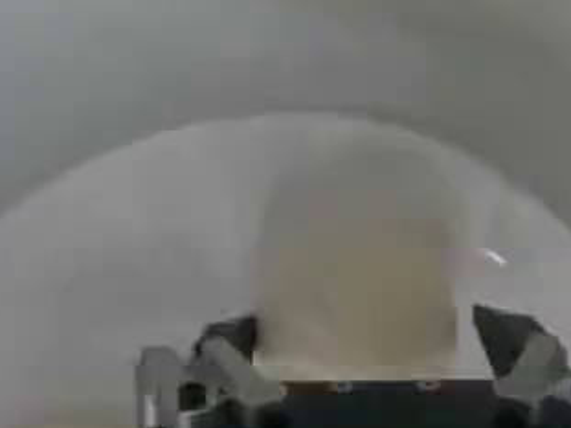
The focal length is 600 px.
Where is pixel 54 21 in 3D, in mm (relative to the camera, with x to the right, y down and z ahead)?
(-84, -70, 222)

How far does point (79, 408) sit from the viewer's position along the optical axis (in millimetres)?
229

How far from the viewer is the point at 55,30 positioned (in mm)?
222

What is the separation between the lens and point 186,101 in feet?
0.756

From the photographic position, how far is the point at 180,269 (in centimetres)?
22.9

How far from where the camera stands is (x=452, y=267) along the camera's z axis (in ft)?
0.793

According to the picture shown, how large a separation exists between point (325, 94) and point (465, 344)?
117 millimetres

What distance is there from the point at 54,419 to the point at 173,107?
0.398ft

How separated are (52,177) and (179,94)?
54mm

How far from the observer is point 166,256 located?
0.228 m

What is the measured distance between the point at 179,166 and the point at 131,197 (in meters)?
0.020

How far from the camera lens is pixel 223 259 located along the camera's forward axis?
230mm

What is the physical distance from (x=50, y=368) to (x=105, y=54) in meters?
0.116

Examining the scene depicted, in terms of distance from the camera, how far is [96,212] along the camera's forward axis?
222 mm

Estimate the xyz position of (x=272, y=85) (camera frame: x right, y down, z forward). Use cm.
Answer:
(-0.5, -5.1, 23.5)

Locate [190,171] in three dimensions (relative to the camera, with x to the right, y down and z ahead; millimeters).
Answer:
(-35, -16, 225)

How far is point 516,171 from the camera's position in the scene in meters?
0.253

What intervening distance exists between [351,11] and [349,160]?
0.061m
